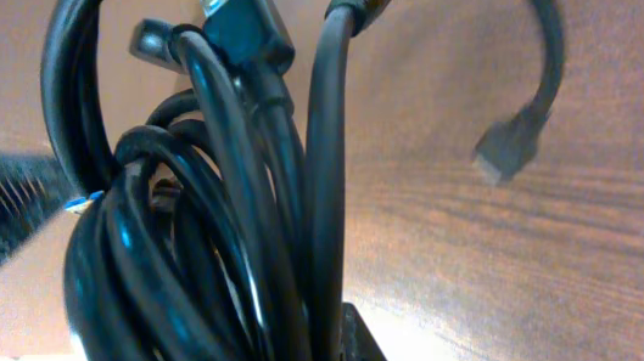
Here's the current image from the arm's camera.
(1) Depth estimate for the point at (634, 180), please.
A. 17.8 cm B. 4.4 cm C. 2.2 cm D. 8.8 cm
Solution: A
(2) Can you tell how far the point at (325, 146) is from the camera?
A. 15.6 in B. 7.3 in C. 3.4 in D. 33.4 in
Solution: C
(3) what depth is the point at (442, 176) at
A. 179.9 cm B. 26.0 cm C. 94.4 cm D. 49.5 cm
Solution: B
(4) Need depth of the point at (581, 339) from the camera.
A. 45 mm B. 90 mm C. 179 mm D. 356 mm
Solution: C
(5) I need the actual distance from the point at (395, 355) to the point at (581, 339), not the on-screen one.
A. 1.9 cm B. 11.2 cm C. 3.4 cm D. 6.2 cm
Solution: B
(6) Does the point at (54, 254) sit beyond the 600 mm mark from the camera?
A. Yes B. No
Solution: A
